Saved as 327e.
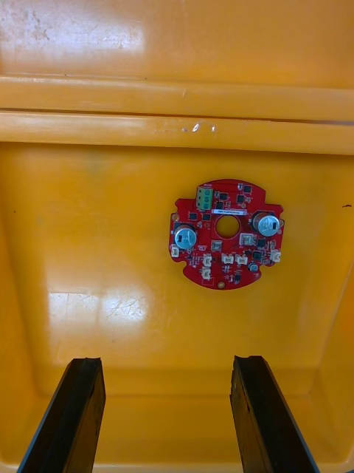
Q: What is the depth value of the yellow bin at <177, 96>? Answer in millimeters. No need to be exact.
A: 143 mm
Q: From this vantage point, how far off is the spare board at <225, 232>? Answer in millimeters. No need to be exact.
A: 235 mm
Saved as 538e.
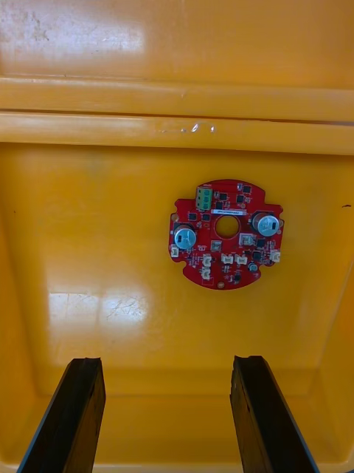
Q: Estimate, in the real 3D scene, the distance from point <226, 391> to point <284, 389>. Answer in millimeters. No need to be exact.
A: 65 mm
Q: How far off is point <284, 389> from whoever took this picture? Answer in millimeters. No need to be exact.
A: 315 mm
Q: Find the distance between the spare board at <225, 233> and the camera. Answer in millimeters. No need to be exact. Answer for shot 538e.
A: 235 mm
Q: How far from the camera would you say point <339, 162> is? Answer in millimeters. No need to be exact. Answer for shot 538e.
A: 221 mm
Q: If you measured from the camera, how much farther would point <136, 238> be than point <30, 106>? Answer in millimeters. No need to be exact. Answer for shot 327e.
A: 98 mm
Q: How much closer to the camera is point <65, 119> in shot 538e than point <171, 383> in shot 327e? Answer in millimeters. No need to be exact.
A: 160 mm
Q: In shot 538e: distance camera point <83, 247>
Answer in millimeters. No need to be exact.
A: 245 mm
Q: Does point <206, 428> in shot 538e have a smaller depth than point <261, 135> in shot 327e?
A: No
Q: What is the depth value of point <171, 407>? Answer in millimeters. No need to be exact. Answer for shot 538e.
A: 308 mm
